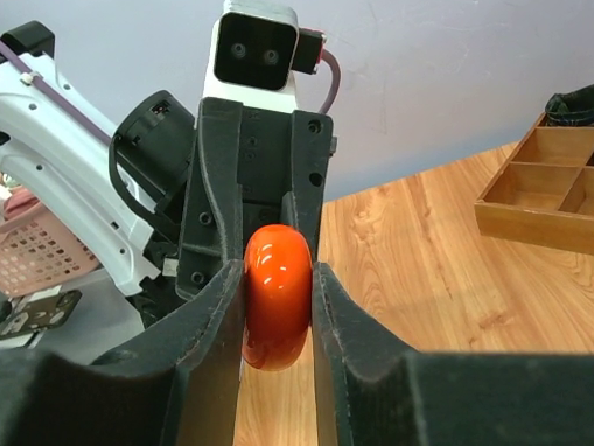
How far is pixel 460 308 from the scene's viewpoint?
1.579 feet

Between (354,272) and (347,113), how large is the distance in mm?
260

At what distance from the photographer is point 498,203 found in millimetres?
514

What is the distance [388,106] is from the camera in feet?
2.281

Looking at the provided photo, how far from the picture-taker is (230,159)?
212 mm

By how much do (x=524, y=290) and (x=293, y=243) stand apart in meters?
0.406

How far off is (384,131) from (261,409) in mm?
452

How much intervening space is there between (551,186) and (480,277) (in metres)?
0.154

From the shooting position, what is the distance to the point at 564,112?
0.587m

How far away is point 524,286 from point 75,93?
0.467 meters

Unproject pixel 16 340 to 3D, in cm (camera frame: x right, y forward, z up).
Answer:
(-47.5, 77.0, -19.9)

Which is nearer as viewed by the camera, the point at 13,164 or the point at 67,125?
the point at 67,125

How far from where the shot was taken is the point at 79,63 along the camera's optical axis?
67.8 centimetres

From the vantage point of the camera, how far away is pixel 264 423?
0.464 m

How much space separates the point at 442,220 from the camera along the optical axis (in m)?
0.605

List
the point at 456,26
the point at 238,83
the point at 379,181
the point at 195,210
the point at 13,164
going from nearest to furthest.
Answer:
the point at 195,210 → the point at 238,83 → the point at 13,164 → the point at 456,26 → the point at 379,181

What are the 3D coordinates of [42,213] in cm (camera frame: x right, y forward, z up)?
(-44.7, 79.4, 1.8)

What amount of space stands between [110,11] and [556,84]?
0.658m

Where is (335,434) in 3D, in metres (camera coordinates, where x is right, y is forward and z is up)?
(0.005, 0.062, -0.029)

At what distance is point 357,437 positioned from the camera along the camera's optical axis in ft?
0.186

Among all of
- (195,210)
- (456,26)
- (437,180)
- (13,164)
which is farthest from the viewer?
(437,180)

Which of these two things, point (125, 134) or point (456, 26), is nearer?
point (125, 134)

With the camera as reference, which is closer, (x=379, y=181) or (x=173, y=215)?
(x=173, y=215)
